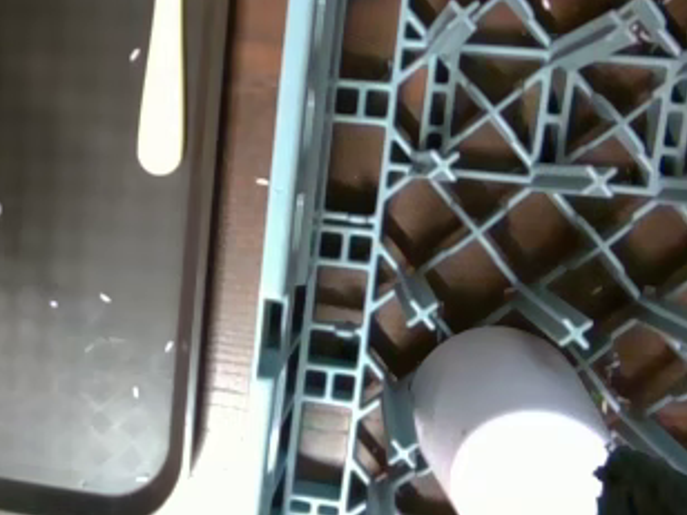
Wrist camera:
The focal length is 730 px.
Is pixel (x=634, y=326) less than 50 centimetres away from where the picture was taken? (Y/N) Y
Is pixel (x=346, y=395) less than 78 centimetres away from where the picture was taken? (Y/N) Y
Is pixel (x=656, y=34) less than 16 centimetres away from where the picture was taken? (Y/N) N
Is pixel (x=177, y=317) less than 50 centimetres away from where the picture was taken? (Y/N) Y
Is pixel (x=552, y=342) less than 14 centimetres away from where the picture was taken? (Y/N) N
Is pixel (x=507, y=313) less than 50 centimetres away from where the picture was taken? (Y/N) Y
